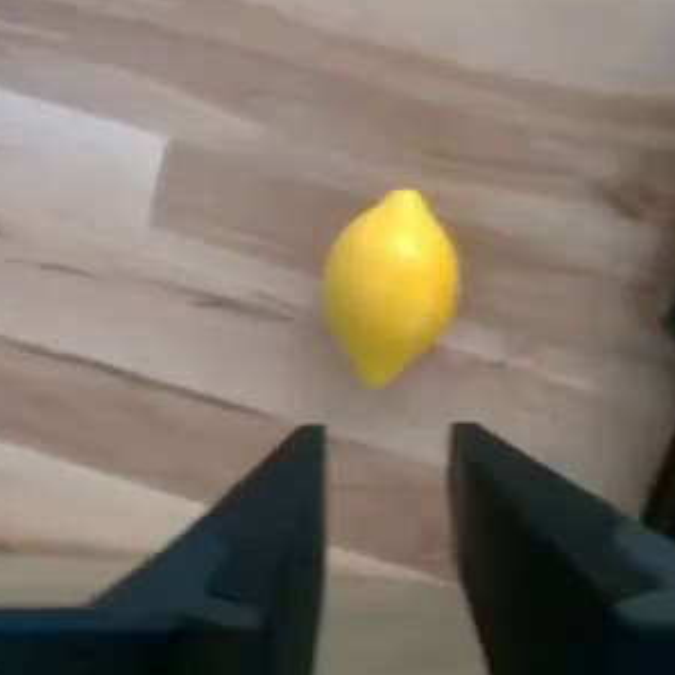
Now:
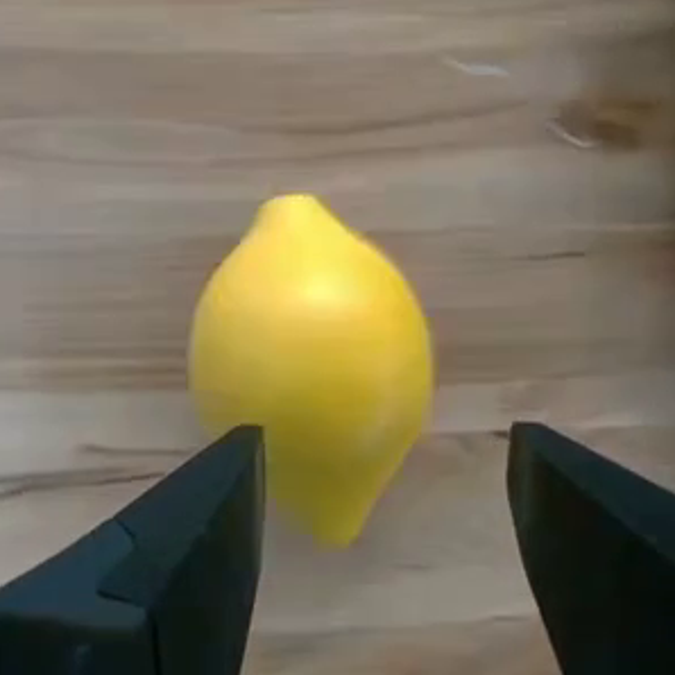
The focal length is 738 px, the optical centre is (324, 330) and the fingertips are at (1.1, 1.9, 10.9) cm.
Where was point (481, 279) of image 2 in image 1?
[513, 269]
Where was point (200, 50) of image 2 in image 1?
[390, 88]
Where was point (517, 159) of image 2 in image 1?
[558, 205]
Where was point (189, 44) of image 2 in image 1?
[385, 83]
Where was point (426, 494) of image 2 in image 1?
[431, 382]
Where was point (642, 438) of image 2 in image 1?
[581, 396]
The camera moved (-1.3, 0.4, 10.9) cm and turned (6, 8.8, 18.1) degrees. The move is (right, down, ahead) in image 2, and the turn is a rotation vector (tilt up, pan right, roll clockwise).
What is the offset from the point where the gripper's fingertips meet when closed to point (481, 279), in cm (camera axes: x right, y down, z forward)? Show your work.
Same point in image 1: (513, 269)
Lens distortion: small
Without the rotation = (513, 269) rotated by (-6, -8.8, -18.1) degrees = (382, 309)
Shift in x = 382 - 481 = -99 px
Pixels from centre = 382 - 324 = 58 px
Depth = (focal length * move right - pixels from centre * move ahead) / shift = (738 * (-1.3) - 58 * 10.9) / (-99) = (-959.4 - 632.2) / (-99) = -1591.6 / (-99) = 16.1 cm
Right of the camera = (x - centre x) * depth / focal length = (481 - 324) * 16.1 / 738 = 3.4 cm
Down from the camera = (y - centre y) * depth / focal length = (279 - 330) * 16.1 / 738 = -1.1 cm
Offset = (right, down, depth) - fingertips = (3.4, -1.1, 16.1) - (1.1, 1.9, 10.9) = (2.3, -3.0, 5.2) cm
Would the fingertips close on that exact spot? no
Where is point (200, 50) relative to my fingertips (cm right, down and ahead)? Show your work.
Same point in image 1: (390, 88)
Lens distortion: small
Without the rotation = (390, 88) rotated by (-6, -8.8, -18.1) degrees = (213, 178)
Shift in y = 178 - 50 = 128 px
Pixels from centre = 178 - 330 = -152 px
Depth = (focal length * move down - pixels from centre * move ahead) / shift = (738 * 0.4 - (-152) * 10.9) / 128 = (295.2 - (-1656.8)) / 128 = 1952 / 128 = 15.2 cm
Right of the camera = (x - centre x) * depth / focal length = (200 - 324) * 15.2 / 738 = -2.6 cm
Down from the camera = (y - centre y) * depth / focal length = (50 - 330) * 15.2 / 738 = -5.8 cm
Offset = (right, down, depth) - fingertips = (-2.6, -5.8, 15.2) - (1.1, 1.9, 10.9) = (-3.7, -7.7, 4.3) cm
Would the fingertips close on that exact spot? no
